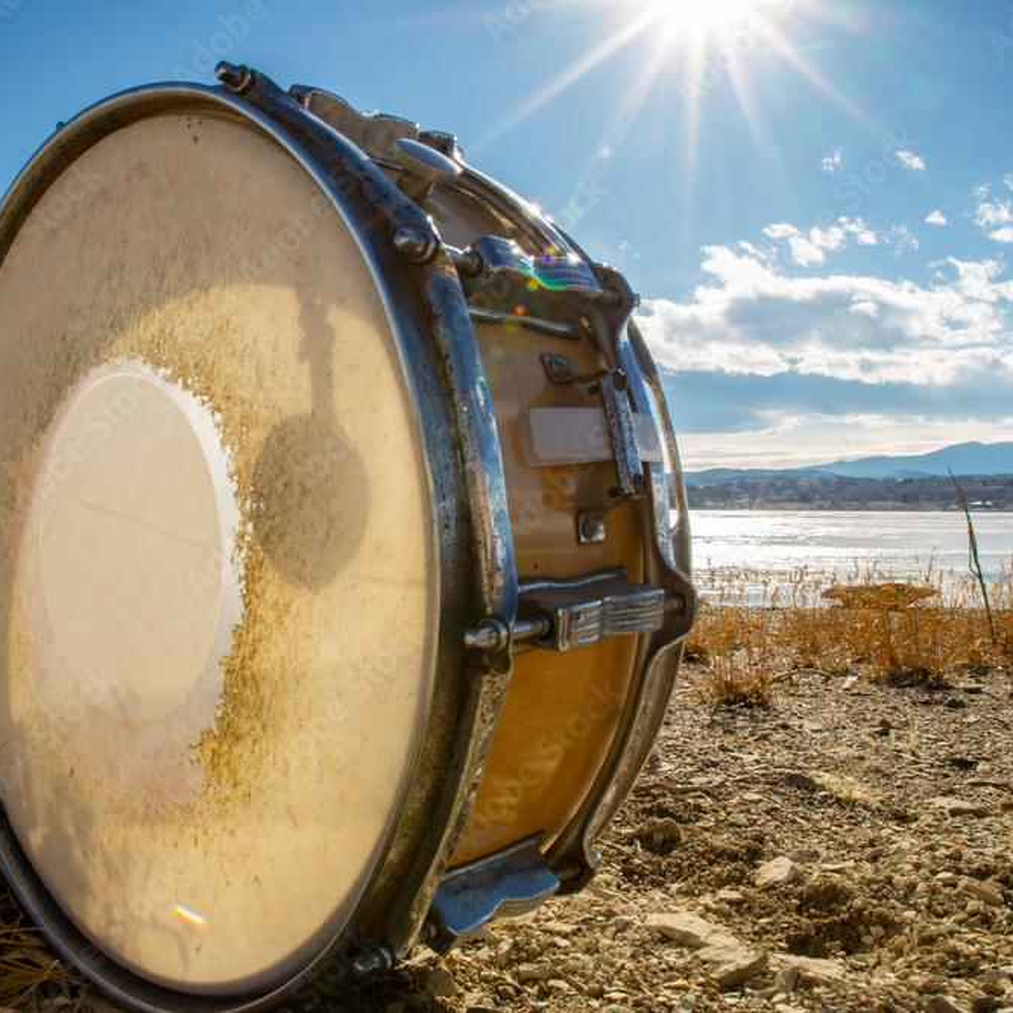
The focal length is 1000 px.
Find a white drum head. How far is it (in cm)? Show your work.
Position in the image: (195, 555)
Edges: (176, 111), (213, 992)
Size in pixels = sqrt((213 - 176)^2 + (992 - 111)^2) = 882 px
Real size: about 34.0 cm
Distance from the camera = focal length * real size / size in pixels = 1000 * 34.0 / 882 = 38.5 cm
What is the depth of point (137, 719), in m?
0.403
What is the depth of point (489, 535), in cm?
30.7
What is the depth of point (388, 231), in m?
0.328
